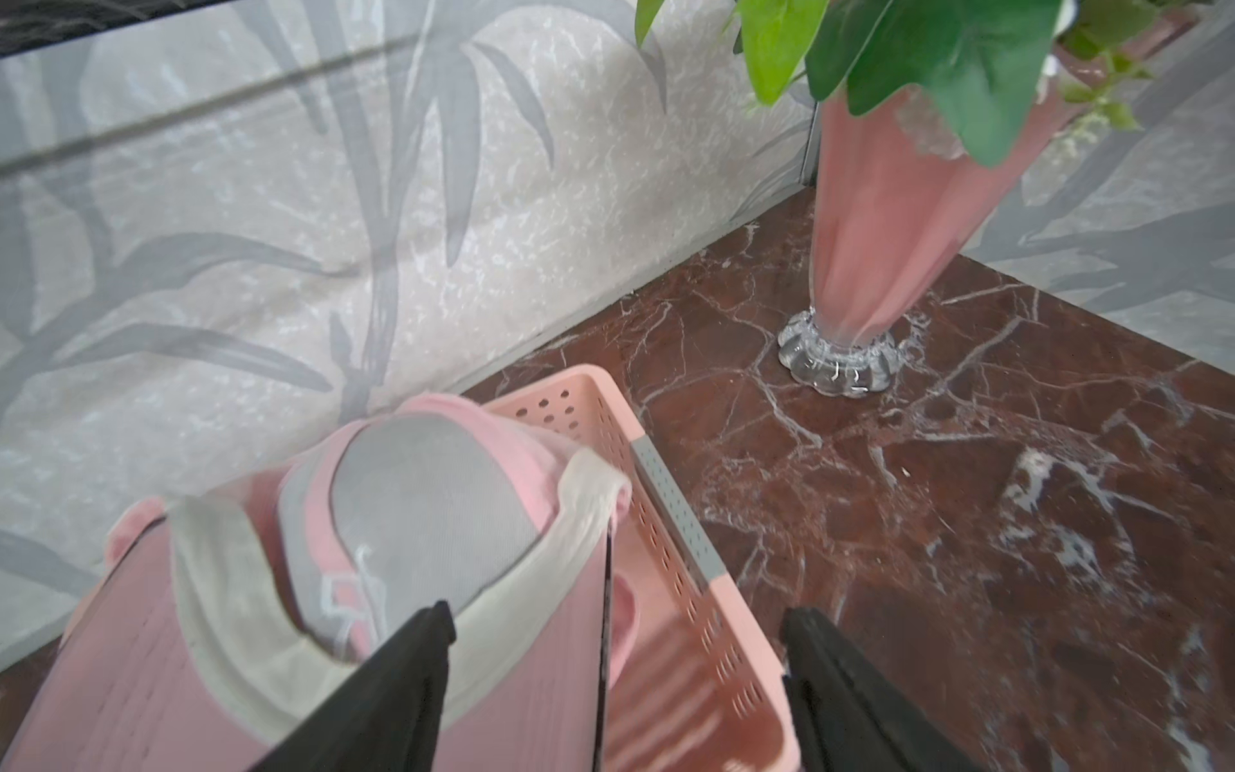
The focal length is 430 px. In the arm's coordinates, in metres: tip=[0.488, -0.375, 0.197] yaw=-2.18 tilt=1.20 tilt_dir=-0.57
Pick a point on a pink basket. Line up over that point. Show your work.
Pink basket: at (696, 698)
Spot straight below the gripper: (650, 723)
Gap right in the image ≈ 0.026 m
Gap up in the image ≈ 0.011 m
Image right, in the arm's axes = (cos(yaw), sin(yaw)) = (cos(-2.18), sin(-2.18)) = (-0.572, -0.820)
Image up, in the arm's axes = (-sin(yaw), cos(yaw)) = (0.820, -0.572)
Move = gap right × image right + gap up × image up = 0.026 × (-0.572, -0.820) + 0.011 × (0.820, -0.572) = (-0.006, -0.028) m
Target = tip + move = (0.488, -0.375) + (-0.006, -0.028) = (0.482, -0.403) m
Distance to move = √((-0.006)² + (-0.028)²) = 0.029 m
Lined up before moving (within 0.02 m)? 0.029 ≥ 0.02, so no
